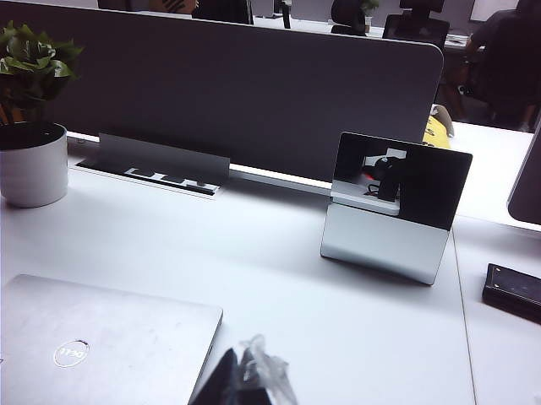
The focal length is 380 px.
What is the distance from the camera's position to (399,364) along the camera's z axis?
20.30 inches

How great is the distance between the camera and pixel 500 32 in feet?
10.229

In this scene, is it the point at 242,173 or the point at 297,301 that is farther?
the point at 242,173

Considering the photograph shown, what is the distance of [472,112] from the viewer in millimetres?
3402

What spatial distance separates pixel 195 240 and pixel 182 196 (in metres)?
0.174

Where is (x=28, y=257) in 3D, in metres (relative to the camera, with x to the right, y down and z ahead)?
(-0.418, 0.096, 0.653)

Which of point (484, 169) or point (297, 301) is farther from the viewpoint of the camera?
point (484, 169)

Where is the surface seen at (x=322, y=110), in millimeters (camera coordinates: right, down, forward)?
(102, -198, 834)

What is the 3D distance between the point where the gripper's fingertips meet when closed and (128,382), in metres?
0.430

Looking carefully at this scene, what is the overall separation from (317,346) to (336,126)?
486mm

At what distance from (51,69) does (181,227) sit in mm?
352

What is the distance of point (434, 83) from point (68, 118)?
933mm

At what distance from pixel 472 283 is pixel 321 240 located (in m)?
0.271

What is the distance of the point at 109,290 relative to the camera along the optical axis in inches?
22.67

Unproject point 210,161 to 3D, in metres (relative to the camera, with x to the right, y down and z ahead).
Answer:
(-0.159, -0.098, 0.946)

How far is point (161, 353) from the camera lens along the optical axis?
0.489 meters

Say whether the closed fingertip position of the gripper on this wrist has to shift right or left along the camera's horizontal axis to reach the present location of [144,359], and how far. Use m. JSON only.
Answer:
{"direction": "left", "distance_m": 0.154}

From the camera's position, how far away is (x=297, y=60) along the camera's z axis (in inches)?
31.41

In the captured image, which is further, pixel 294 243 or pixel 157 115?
pixel 157 115

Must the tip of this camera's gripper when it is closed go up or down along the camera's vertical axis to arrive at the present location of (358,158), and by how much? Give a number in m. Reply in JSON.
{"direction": "up", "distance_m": 0.107}

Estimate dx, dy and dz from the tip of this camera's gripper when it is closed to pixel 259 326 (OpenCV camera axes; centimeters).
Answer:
(-1.5, 14.4, 45.9)

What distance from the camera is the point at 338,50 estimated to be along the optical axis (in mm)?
763

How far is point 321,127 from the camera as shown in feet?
2.807

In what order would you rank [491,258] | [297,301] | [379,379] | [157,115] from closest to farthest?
1. [379,379]
2. [297,301]
3. [491,258]
4. [157,115]

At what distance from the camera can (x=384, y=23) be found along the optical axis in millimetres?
4160

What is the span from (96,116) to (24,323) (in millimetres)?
664

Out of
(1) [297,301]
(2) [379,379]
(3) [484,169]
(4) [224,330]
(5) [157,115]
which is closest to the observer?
(2) [379,379]
